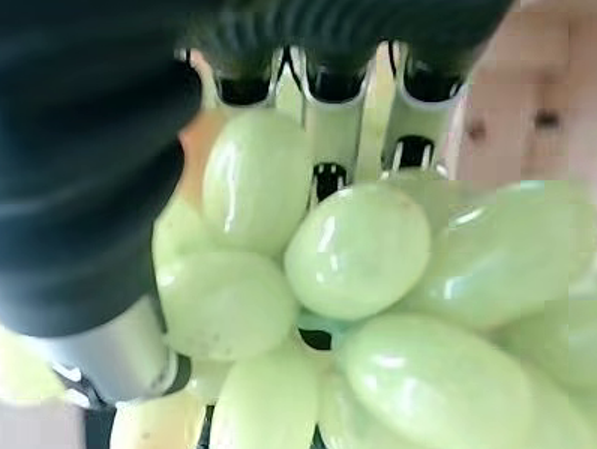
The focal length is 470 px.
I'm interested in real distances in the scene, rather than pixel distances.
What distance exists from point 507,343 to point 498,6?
0.063m

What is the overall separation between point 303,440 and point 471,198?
0.063 m

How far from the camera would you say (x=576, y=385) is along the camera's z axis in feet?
0.315

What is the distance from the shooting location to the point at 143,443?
0.100 metres

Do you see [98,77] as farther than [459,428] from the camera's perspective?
No

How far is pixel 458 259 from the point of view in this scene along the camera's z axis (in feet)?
0.309

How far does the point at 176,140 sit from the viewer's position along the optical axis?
0.065 m

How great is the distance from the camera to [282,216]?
0.335 feet

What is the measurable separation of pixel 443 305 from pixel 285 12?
0.192 feet

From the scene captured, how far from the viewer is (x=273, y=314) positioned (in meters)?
0.094

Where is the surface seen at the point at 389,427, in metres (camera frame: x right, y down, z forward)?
(0.018, 0.039, 0.088)

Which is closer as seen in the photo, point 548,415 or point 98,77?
point 98,77

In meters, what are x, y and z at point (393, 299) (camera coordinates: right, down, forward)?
(0.018, 0.014, 0.090)

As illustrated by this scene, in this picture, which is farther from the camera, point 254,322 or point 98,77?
point 254,322

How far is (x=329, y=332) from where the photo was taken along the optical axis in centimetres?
10.1

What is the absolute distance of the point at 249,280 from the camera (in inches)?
3.66

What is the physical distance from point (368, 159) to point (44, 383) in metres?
0.118
